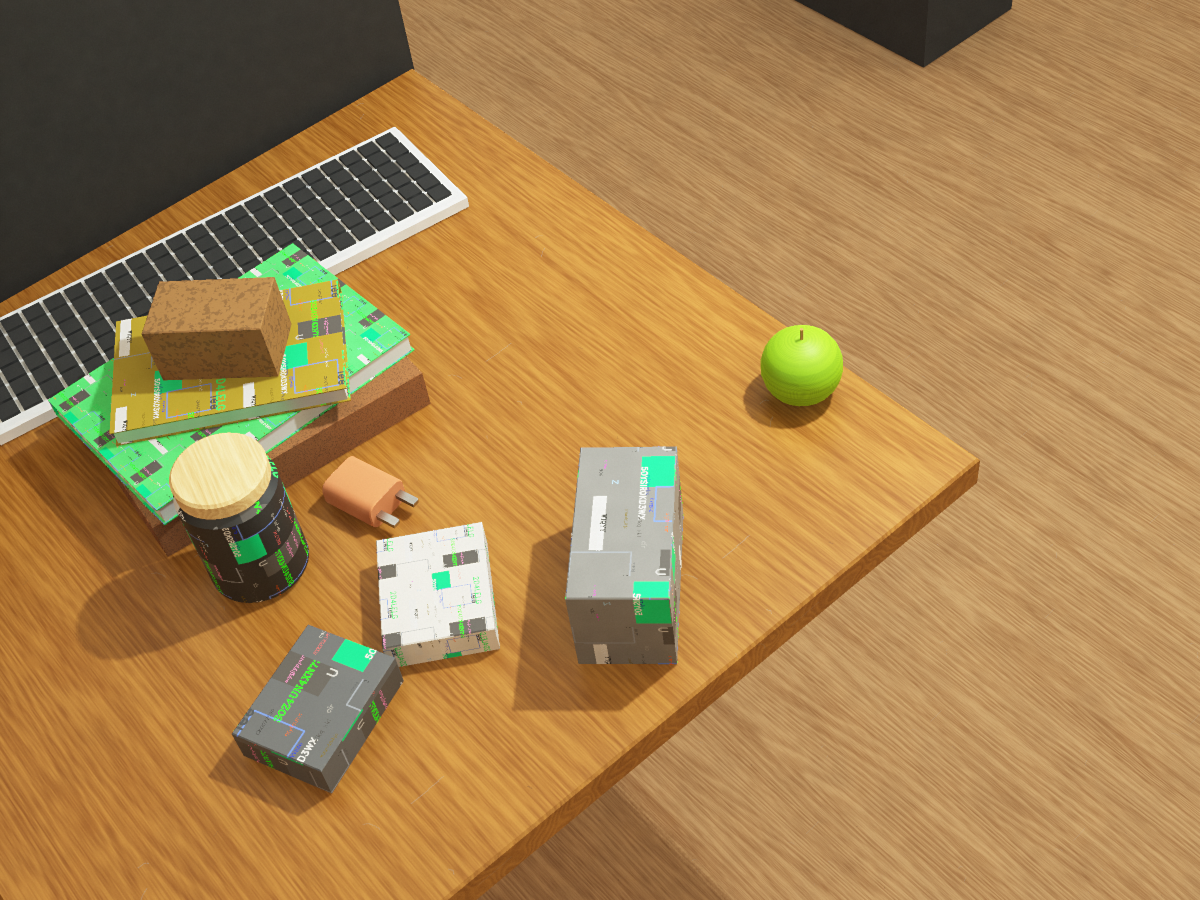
which farther the keyboard @ (227,243) vs the box @ (626,556): The keyboard
nearer to lens (the point at (630,557) / the point at (865,788)): The point at (630,557)
camera depth of the point at (118,817): 976 mm
larger camera distance the point at (598,509) or the point at (942,591): The point at (942,591)
est. distance the box @ (626,556) to the keyboard @ (227,243): 533 mm
the point at (630,557) distance from the point at (374,329): 316 mm
the point at (1058,240) depth from viewpoint: 2097 mm
the point at (374,329) depth value: 1165 mm
